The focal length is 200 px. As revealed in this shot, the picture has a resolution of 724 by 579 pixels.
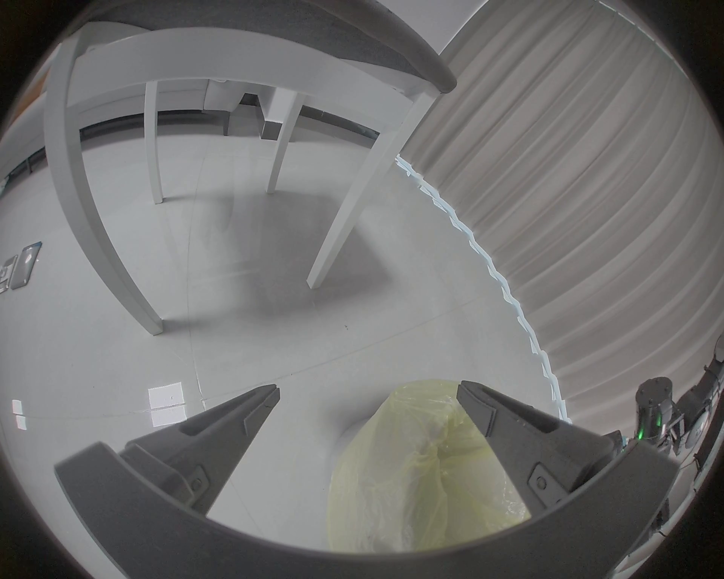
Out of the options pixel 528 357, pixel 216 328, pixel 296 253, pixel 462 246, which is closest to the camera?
pixel 216 328

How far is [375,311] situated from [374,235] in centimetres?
31.5

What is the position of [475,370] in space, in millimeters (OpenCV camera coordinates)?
(375, 265, 567)

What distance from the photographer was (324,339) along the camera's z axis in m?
0.395

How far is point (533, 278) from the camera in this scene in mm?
961

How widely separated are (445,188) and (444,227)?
457 millimetres

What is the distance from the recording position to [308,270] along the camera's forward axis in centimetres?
46.9

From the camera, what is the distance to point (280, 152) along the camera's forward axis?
44.7 cm

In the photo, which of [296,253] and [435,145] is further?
[435,145]

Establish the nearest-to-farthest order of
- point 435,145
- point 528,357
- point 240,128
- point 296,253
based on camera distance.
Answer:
point 296,253
point 240,128
point 528,357
point 435,145

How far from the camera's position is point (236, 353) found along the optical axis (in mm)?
297

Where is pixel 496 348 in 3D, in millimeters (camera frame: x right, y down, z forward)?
(556, 241, 700)

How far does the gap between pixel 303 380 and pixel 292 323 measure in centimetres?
11.5

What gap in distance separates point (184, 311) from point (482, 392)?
436 millimetres

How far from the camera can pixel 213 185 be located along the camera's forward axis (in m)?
0.456

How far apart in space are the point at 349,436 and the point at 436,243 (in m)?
0.884

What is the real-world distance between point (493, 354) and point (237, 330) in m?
0.846

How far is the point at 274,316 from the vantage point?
0.369 meters

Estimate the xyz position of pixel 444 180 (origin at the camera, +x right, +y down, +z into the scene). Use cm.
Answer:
(64.1, -87.3, 134.9)

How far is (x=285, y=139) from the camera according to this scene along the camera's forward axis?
42.3 cm

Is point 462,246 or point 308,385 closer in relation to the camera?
point 308,385

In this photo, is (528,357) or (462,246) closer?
(528,357)

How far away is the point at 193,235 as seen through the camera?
0.358 m
